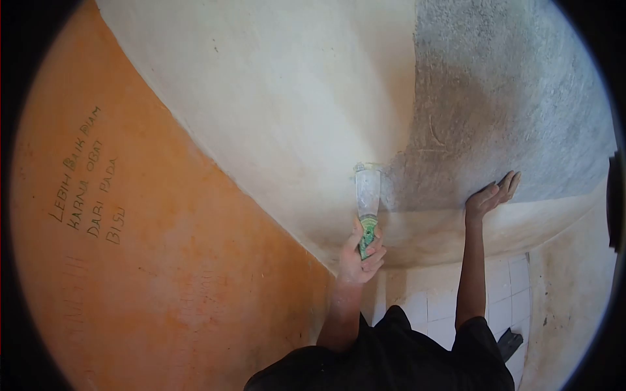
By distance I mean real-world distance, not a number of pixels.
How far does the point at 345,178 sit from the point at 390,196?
0.116m

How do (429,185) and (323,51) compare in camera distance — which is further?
(429,185)

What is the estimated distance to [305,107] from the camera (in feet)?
0.702

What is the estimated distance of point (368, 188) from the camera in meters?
0.322

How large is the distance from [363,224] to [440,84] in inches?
9.54

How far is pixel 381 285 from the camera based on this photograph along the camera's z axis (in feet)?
4.573

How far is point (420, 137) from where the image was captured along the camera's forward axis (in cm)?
23.6

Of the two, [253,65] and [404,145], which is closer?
[253,65]

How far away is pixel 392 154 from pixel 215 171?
0.284 metres

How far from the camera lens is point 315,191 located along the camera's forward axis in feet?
1.286

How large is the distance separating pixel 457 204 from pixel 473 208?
0.158 feet

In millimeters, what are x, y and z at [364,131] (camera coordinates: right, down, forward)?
(62, -90, 242)

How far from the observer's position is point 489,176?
0.283 metres

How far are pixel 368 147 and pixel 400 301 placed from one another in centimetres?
147.0

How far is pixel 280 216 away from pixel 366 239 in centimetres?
25.7

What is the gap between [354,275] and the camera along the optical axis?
0.341 m

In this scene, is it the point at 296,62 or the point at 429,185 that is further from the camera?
the point at 429,185

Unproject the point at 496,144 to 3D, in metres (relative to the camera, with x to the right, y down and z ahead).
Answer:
(0.283, -0.090, 0.211)

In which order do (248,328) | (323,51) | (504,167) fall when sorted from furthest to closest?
(248,328) > (504,167) > (323,51)

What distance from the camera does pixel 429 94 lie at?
174 millimetres

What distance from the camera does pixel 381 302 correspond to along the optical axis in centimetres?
130.4

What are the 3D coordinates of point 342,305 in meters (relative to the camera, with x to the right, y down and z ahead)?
(0.052, 0.208, 0.362)

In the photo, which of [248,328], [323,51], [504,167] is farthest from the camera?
[248,328]
